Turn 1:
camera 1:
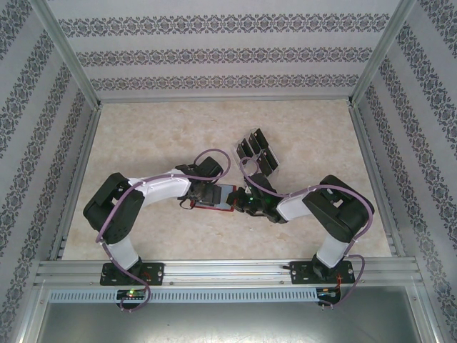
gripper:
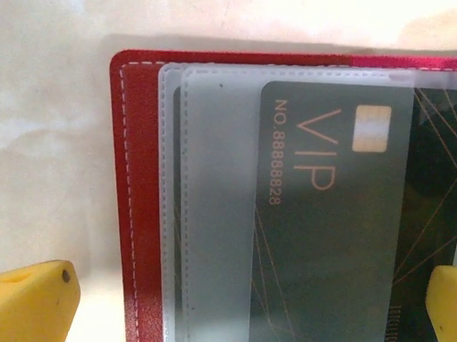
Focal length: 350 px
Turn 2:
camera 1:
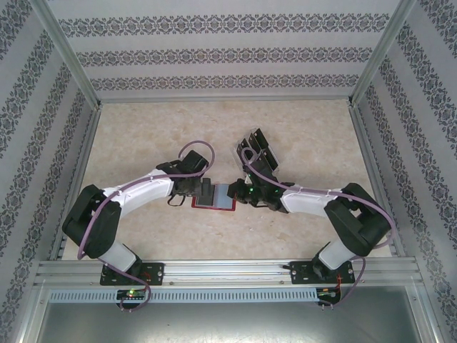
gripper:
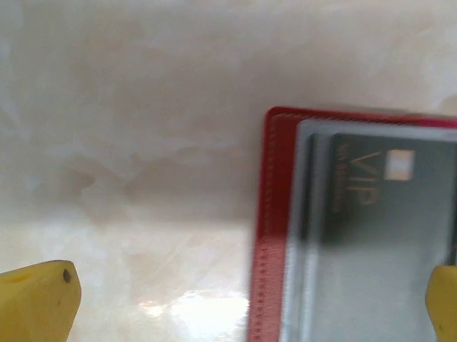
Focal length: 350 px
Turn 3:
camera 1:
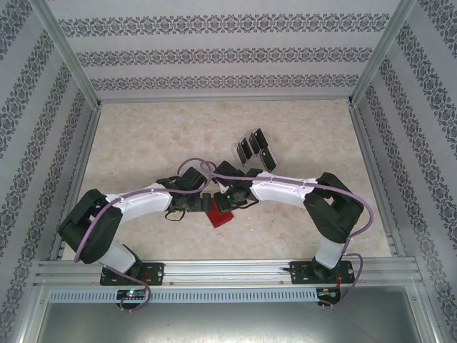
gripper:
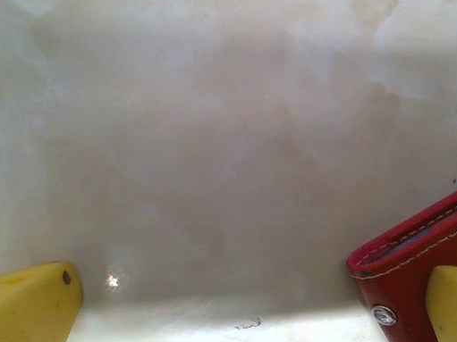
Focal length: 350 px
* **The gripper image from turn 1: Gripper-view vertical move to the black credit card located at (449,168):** up
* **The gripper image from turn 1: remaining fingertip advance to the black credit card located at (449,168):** 1 centimetre
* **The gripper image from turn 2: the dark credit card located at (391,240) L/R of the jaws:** right
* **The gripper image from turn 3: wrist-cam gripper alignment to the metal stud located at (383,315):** right: 4 centimetres, down: 1 centimetre
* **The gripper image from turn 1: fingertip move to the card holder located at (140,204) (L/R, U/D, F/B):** left: 3 centimetres, up: 2 centimetres, forward: 1 centimetre
